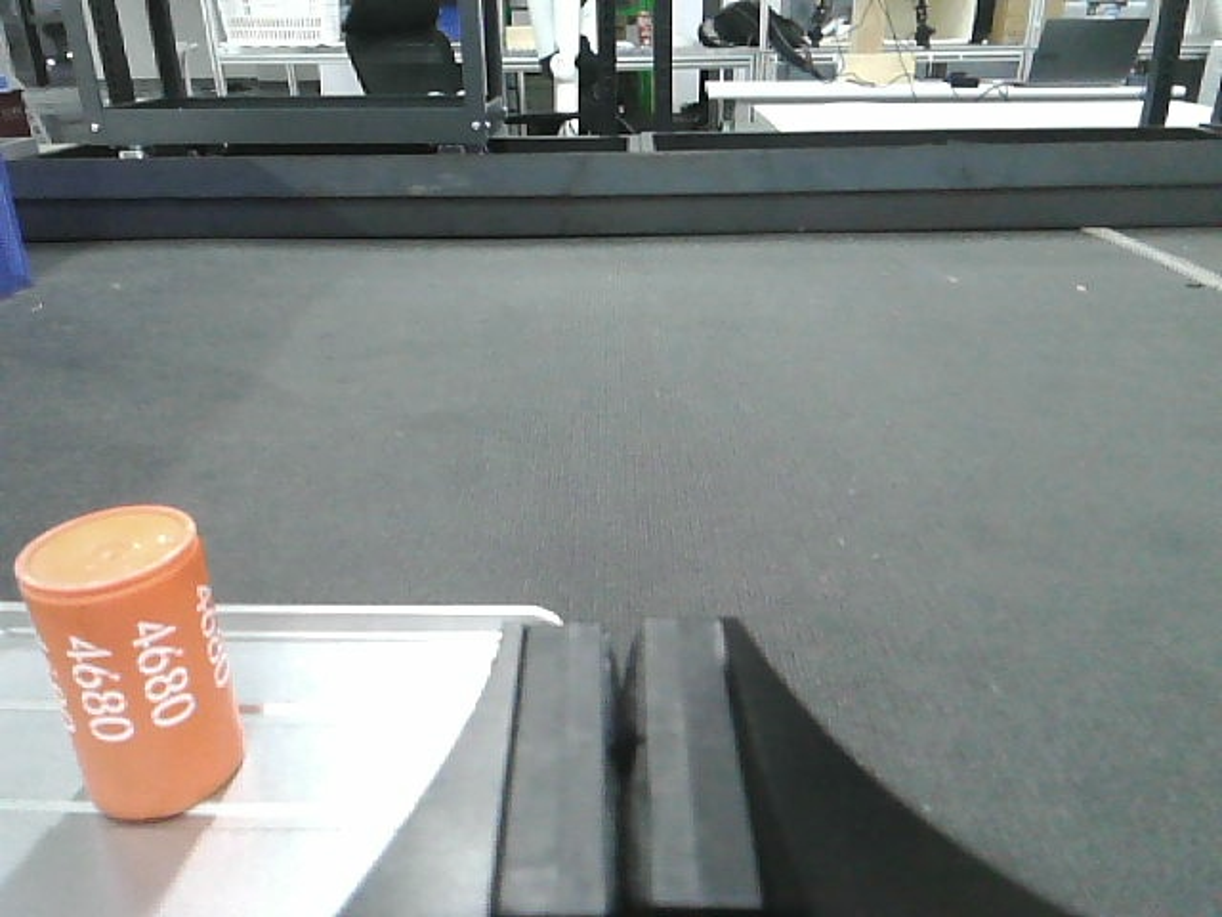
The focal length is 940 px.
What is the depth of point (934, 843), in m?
0.071
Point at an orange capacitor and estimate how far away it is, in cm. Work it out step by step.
Position in the image: (134, 660)
Endpoints: (92, 512), (192, 807)
Size in pixels = sqrt((192 - 92)^2 + (807 - 512)^2) = 311 px
Real size ≈ 9.3 cm
Distance = focal length * real size / size in pixels = 940 * 9.3 / 311 = 28.1 cm
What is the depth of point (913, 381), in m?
0.582
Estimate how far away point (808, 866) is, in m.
0.066
